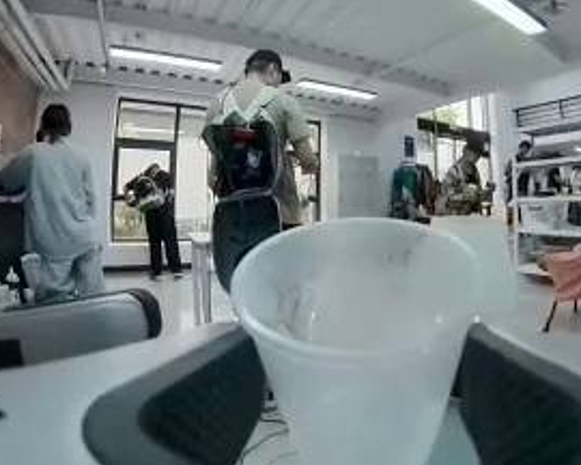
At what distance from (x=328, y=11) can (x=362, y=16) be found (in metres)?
0.36

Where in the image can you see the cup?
(358, 336)

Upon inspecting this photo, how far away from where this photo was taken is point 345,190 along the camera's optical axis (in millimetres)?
5572

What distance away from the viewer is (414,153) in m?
5.75

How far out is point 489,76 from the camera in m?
3.81

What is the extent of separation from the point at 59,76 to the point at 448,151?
6577mm

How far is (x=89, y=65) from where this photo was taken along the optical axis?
4.19 m

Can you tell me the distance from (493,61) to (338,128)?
113.31 inches

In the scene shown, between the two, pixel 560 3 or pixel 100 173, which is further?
pixel 100 173

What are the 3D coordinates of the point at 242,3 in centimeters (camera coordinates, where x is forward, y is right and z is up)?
(266.2, -55.6, 215.7)

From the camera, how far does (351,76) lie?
4.23 meters

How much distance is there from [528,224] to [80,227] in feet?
14.28

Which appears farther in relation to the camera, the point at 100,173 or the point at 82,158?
the point at 100,173

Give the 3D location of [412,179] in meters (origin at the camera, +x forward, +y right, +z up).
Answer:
(5.806, 2.300, 0.964)

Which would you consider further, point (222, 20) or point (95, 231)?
point (222, 20)

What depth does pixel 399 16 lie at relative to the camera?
8.690 ft

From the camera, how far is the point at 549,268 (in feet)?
6.44

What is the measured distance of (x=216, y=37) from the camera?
310.1 cm
